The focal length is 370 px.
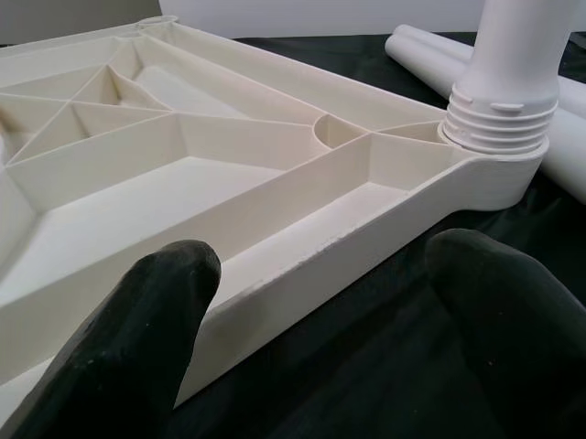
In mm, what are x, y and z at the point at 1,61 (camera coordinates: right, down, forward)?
(-289, -152, 365)

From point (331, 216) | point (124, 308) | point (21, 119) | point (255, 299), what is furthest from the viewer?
point (21, 119)

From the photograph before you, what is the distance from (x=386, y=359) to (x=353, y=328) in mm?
17

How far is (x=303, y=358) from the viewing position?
131 mm

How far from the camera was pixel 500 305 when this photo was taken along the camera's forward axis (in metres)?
0.071

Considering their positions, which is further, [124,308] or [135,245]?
[135,245]

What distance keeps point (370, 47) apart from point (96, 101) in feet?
1.066

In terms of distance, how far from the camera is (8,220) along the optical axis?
0.601ft

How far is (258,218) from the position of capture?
0.561 feet

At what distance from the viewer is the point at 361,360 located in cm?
12.9

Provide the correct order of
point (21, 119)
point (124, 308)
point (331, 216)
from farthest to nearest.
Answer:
point (21, 119)
point (331, 216)
point (124, 308)

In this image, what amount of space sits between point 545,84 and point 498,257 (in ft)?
0.395

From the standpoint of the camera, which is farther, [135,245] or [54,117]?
[54,117]

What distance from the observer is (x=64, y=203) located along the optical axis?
8.20 inches

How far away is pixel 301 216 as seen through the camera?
188mm

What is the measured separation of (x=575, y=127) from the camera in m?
0.191

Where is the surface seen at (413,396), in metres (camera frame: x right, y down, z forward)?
(0.039, 0.058, 0.116)

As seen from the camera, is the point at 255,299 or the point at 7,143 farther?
the point at 7,143

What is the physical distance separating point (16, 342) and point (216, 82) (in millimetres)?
248

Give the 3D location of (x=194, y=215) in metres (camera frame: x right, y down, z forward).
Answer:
(-0.040, 0.000, 0.150)

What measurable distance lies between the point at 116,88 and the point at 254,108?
0.432ft

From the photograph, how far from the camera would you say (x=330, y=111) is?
10.11 inches

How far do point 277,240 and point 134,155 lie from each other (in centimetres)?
11.1
